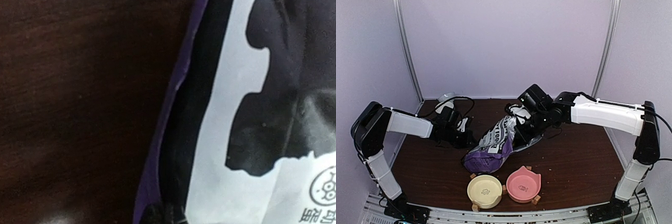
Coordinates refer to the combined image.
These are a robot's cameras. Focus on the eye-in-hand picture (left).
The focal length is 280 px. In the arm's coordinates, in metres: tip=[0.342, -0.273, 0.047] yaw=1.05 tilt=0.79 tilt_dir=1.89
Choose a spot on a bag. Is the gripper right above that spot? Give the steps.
Bag: at (304, 113)
Going straight down, the gripper lands at: (118, 191)
Gap right in the image: about 0.026 m
Gap up in the image: about 0.038 m
Image right, in the arm's axes = (cos(yaw), sin(yaw)) = (cos(1.05), sin(1.05)) = (0.498, 0.867)
Image up, in the arm's axes = (-sin(yaw), cos(yaw)) = (-0.867, 0.498)
Move = gap right * image right + gap up * image up = 0.026 * (0.498, 0.867) + 0.038 * (-0.867, 0.498) = (-0.020, 0.041) m
Goal = tip + move = (0.342, -0.273) + (-0.020, 0.041) = (0.322, -0.232) m
Distance to move = sqrt((-0.020)^2 + 0.041^2) = 0.046 m
Lined up (within 0.02 m)? 0.046 >= 0.02, so no
